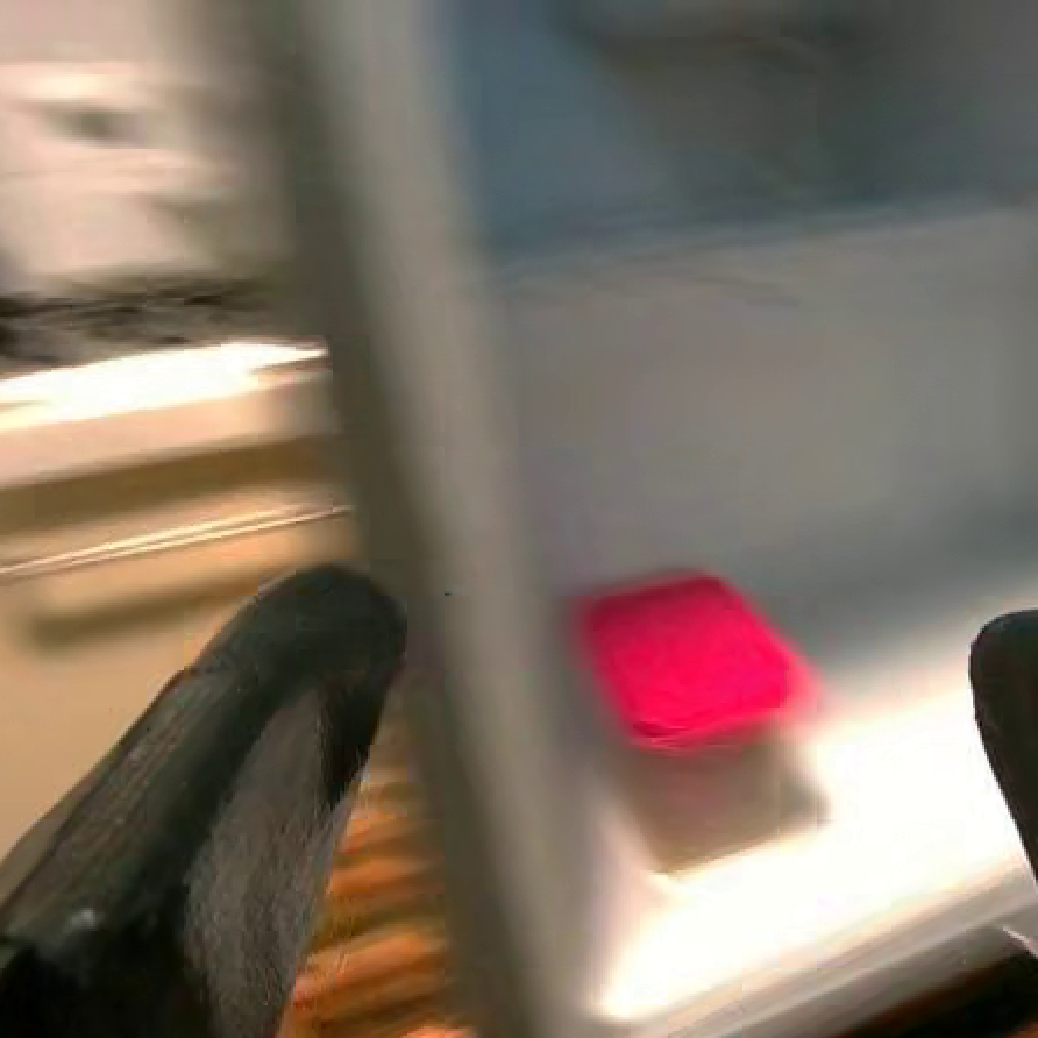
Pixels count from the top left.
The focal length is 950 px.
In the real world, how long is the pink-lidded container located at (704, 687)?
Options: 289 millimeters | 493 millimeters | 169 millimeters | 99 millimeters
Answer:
99 millimeters
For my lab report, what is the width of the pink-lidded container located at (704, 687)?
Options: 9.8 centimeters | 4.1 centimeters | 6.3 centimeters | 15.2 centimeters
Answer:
6.3 centimeters
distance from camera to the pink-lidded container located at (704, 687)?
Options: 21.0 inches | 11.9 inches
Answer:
11.9 inches
